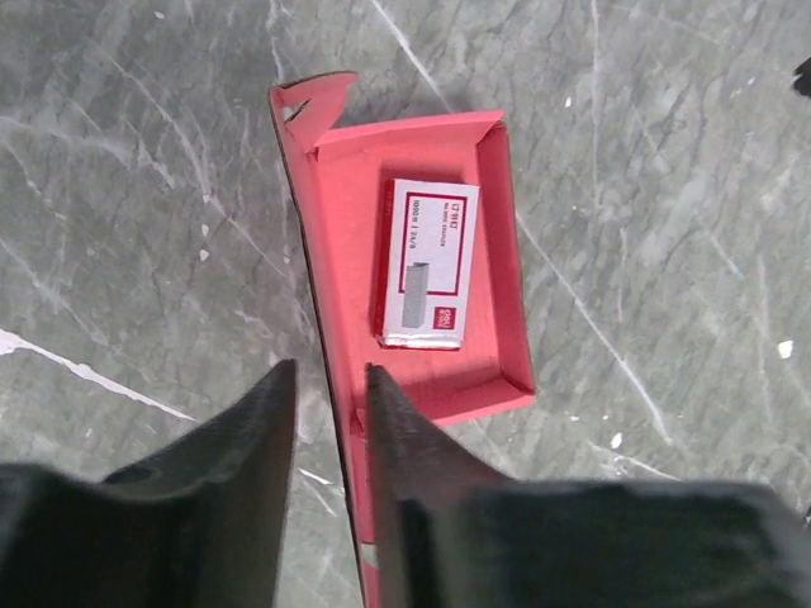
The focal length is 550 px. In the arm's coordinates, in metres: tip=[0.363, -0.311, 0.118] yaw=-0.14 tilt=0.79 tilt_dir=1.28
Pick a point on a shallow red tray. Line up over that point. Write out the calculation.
Shallow red tray: at (468, 383)
Spot straight below the gripper: (306, 322)
Offset right in the picture ≈ 0.077 m
Offset up in the picture ≈ -0.030 m
Picture right, in the arm's axes = (cos(yaw), sin(yaw)) = (cos(-0.14), sin(-0.14)) = (0.990, -0.140)
Picture up, in the arm's axes = (-sin(yaw), cos(yaw)) = (0.140, 0.990)
Move = offset right × picture right + offset up × picture up = 0.077 × (0.990, -0.140) + (-0.030) × (0.140, 0.990) = (0.072, -0.040) m
Target = tip + move = (0.363, -0.311) + (0.072, -0.040) = (0.435, -0.351) m
Distance to move = √(0.072² + (-0.040)²) = 0.082 m
Lined up before moving (within 0.02 m)? 0.082 ≥ 0.02, so no
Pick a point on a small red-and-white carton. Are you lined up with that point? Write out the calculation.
Small red-and-white carton: at (431, 208)
Spot straight below the gripper: (306, 322)
Offset right in the picture ≈ 0.051 m
Offset up in the picture ≈ 0.052 m
Picture right, in the arm's axes = (cos(yaw), sin(yaw)) = (cos(-0.14), sin(-0.14)) = (0.990, -0.140)
Picture up, in the arm's axes = (-sin(yaw), cos(yaw)) = (0.140, 0.990)
Move = offset right × picture right + offset up × picture up = 0.051 × (0.990, -0.140) + 0.052 × (0.140, 0.990) = (0.058, 0.044) m
Target = tip + move = (0.363, -0.311) + (0.058, 0.044) = (0.421, -0.267) m
Distance to move = √(0.058² + 0.044²) = 0.073 m
Lined up (within 0.02 m)? 0.073 ≥ 0.02, so no
